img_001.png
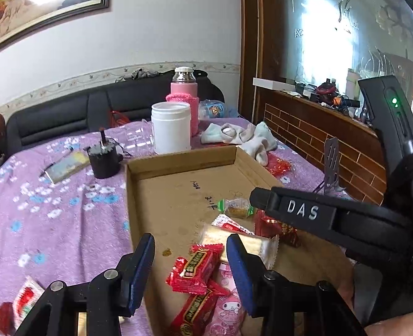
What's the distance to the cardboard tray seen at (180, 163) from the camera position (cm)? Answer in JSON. {"estimate_cm": 32.7}
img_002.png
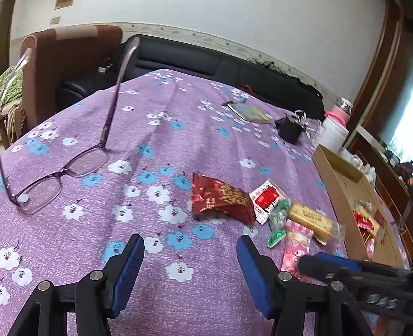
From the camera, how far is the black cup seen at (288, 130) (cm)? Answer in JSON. {"estimate_cm": 43.4}
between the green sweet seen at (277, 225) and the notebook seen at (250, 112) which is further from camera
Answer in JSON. {"estimate": "notebook"}
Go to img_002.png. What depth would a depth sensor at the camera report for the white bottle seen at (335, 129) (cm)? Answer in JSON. {"estimate_cm": 43.9}
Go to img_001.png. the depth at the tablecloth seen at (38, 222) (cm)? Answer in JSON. {"estimate_cm": 20.7}
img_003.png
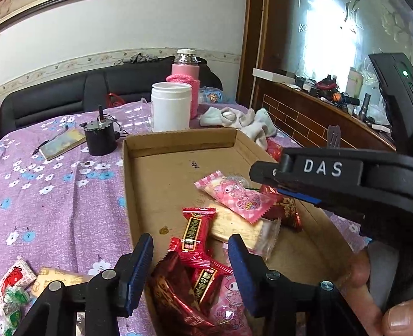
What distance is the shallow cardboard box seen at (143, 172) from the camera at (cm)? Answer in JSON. {"estimate_cm": 26.9}
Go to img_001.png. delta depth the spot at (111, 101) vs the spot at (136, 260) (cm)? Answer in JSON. {"estimate_cm": 110.7}
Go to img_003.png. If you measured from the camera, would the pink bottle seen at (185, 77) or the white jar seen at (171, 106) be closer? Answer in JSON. {"estimate": "white jar"}
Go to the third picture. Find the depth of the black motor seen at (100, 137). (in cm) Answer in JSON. {"estimate_cm": 29.7}
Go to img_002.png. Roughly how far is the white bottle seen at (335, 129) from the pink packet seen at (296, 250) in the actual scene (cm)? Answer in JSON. {"estimate_cm": 42.8}
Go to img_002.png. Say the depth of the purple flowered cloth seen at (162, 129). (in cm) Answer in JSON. {"estimate_cm": 28.8}
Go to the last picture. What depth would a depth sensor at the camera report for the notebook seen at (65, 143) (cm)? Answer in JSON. {"estimate_cm": 33.0}
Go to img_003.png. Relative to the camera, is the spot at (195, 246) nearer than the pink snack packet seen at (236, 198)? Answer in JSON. {"estimate": true}
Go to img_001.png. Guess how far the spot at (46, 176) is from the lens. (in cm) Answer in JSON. {"estimate_cm": 32.6}
